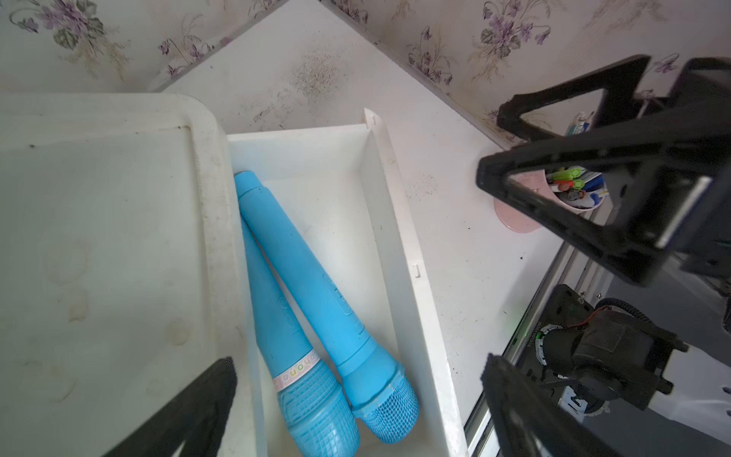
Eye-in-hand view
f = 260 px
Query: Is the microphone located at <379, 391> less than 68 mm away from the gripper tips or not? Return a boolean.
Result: false
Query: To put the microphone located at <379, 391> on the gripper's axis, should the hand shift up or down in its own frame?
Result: down
